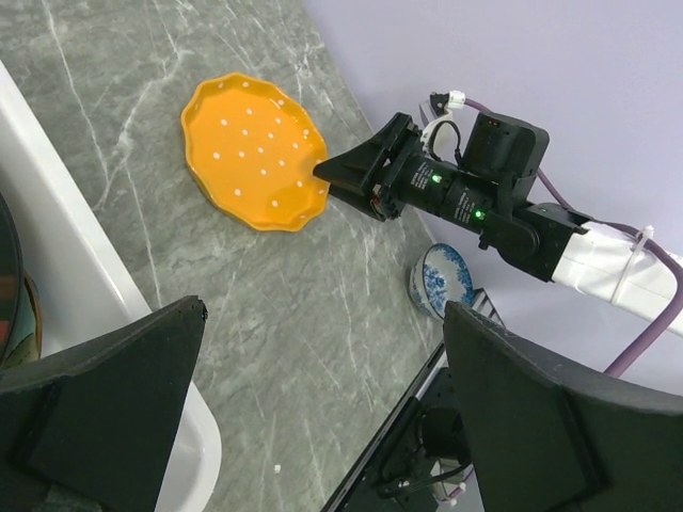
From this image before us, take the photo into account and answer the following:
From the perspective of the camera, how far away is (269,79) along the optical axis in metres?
0.552

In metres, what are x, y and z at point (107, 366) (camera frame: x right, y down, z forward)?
(-0.050, 0.023, 0.088)

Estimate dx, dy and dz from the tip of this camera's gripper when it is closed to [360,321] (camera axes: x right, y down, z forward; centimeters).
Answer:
(3.2, 6.5, 40.3)

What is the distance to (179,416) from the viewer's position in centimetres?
12.9

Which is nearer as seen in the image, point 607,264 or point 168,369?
point 168,369

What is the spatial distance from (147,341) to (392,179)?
0.374m

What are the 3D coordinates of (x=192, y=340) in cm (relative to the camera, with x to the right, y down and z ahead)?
(-4.9, 2.7, 13.8)

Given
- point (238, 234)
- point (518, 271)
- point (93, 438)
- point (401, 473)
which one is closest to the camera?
point (93, 438)

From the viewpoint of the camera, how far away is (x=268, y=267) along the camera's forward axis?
0.481 m

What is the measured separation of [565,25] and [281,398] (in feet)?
1.818

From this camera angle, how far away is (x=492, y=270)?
28.88 inches

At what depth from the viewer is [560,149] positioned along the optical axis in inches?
22.69

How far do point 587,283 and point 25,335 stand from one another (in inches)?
16.24

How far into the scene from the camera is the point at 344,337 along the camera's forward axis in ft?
1.732

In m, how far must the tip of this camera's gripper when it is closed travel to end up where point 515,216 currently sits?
0.302

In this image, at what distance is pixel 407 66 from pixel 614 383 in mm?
641

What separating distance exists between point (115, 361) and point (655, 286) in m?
0.397

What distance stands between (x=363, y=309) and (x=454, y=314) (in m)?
0.427

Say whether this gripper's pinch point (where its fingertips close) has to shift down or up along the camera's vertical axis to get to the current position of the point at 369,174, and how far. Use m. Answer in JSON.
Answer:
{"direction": "up", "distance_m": 0.109}

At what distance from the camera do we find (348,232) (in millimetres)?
578

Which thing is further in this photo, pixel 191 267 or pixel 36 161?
pixel 191 267

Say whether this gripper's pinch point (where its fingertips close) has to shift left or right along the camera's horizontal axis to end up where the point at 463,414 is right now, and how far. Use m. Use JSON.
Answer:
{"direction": "right", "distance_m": 0.043}

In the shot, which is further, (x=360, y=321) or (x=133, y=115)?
(x=360, y=321)

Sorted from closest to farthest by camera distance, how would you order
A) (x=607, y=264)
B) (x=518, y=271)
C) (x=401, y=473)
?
(x=607, y=264), (x=401, y=473), (x=518, y=271)

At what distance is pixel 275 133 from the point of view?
1.718 ft

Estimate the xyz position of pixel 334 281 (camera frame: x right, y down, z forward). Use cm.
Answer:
(-0.7, 2.9, 54.0)

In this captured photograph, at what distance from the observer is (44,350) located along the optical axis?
294 millimetres
